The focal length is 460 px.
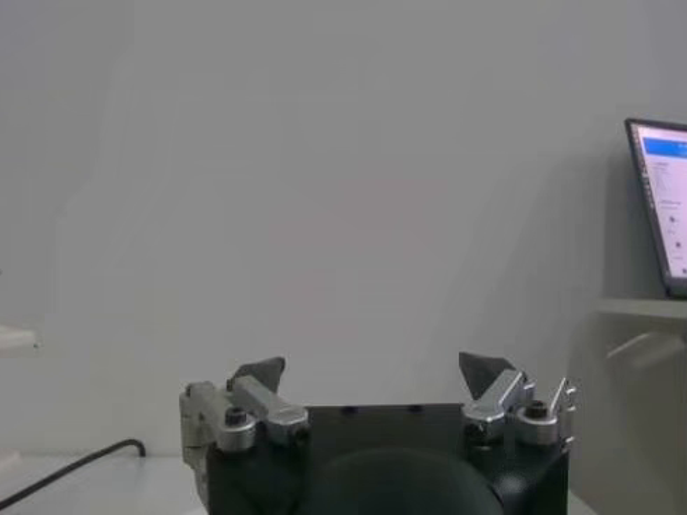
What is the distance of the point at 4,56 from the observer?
0.579m

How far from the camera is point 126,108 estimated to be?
59.1cm

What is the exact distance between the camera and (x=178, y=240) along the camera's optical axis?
23.29 inches

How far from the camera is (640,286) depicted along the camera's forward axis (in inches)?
25.35

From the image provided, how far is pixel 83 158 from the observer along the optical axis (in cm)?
58.5

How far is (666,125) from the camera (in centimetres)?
61.9

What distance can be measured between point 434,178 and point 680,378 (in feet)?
1.496

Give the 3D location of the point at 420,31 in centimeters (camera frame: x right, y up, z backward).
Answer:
(10.6, 31.0, -63.3)

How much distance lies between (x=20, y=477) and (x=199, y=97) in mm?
475

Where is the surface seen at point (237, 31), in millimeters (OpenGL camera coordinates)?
(-137, 292, -605)

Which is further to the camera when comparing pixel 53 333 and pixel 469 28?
pixel 469 28

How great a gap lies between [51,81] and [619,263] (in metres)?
0.793

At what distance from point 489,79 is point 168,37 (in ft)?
1.409

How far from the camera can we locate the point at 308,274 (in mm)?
604

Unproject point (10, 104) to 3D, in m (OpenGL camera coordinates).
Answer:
(-0.407, 0.187, -0.579)

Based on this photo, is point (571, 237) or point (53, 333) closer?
point (53, 333)

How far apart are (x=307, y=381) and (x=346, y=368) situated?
0.174 feet

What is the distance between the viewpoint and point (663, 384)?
0.632m

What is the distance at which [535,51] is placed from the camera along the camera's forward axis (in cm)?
65.0

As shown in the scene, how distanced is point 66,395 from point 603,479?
0.716m
